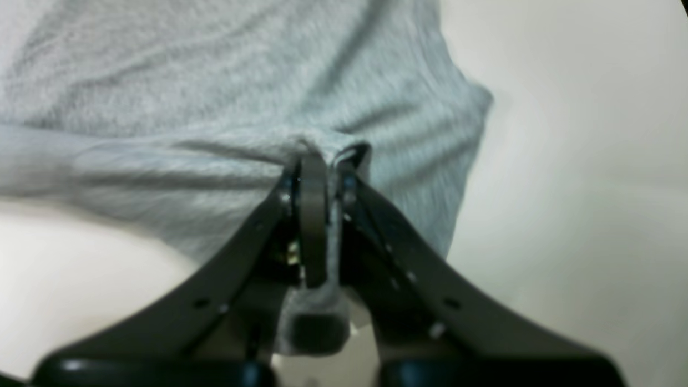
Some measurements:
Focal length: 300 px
Point (680, 34) lies at roughly 22.5 cm from the camera.
In camera coordinates, point (495, 224) has a depth of 20.3 cm.
From the lens, point (505, 16) is about 22.4 cm away.
